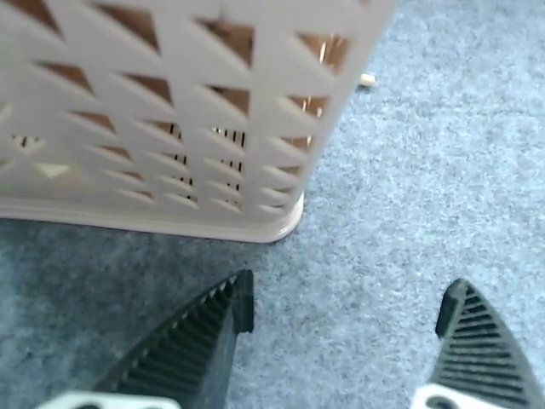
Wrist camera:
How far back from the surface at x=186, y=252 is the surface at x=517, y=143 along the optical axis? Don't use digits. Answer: Four centimetres
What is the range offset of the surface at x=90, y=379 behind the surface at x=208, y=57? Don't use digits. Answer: Eight centimetres
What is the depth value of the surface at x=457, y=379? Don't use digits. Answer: Eight centimetres
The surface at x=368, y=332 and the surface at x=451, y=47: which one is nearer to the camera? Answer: The surface at x=368, y=332
